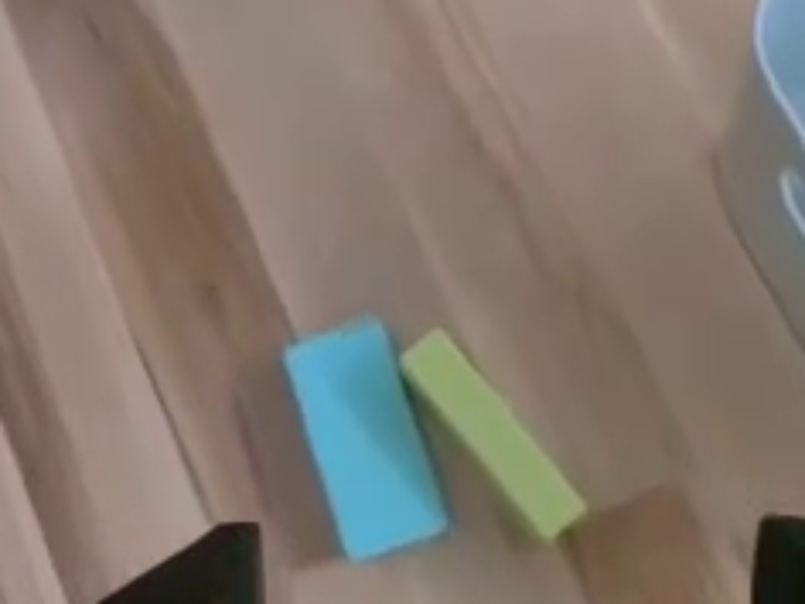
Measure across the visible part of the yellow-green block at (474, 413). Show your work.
Physical span ≈ 6.1 cm
Endpoints: (416, 343), (568, 527)
Span in pixels = √((568 - 416)² + (527 - 343)²) = 239 px
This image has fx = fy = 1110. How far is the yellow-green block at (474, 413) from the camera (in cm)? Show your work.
Depth = focal length · physical span / span in pixels = 1110 · 6.1 / 239 = 28.3 cm
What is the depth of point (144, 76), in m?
0.339
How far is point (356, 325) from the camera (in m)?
0.306
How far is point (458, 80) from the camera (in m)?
0.336
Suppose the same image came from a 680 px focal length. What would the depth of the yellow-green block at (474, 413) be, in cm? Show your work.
Depth = focal length · physical span / span in pixels = 680 · 6.1 / 239 = 17.4 cm
